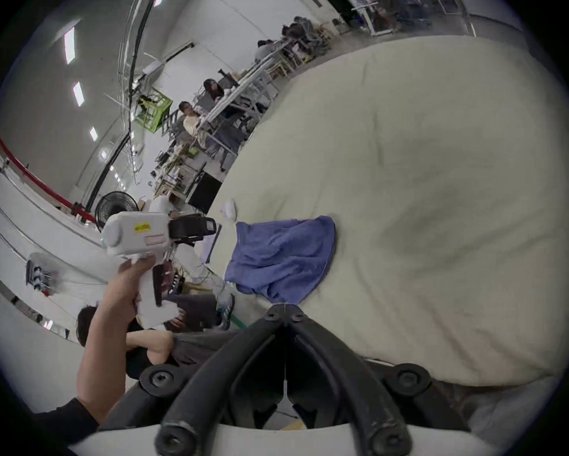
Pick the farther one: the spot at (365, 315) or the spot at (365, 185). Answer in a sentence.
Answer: The more distant is the spot at (365, 185).
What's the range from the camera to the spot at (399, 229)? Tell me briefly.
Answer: About 26.5 cm.
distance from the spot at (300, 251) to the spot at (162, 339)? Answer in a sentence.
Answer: That's roughly 64.7 cm.
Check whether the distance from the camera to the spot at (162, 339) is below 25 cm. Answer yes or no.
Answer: no
